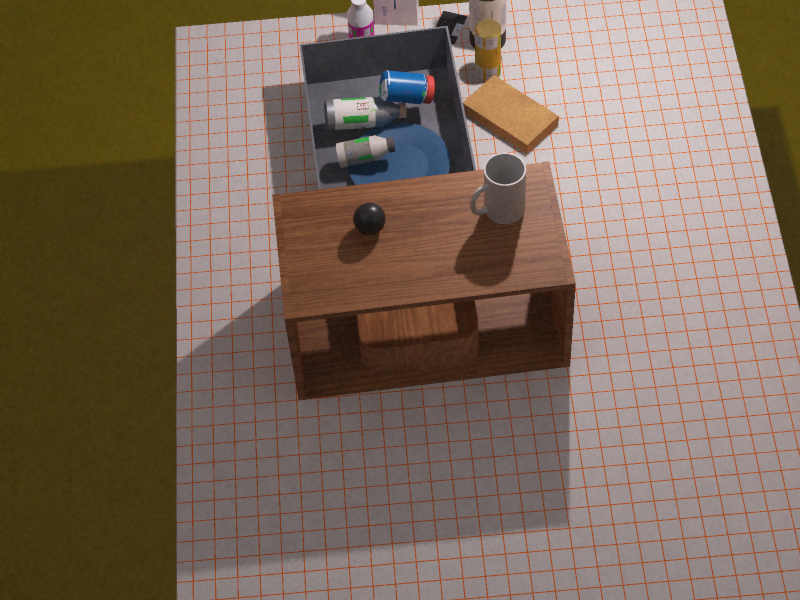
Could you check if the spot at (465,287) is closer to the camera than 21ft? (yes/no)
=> yes
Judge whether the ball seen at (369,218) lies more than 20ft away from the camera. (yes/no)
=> no
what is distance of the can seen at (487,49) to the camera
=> around 11.5ft
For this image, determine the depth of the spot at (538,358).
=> around 10.5ft
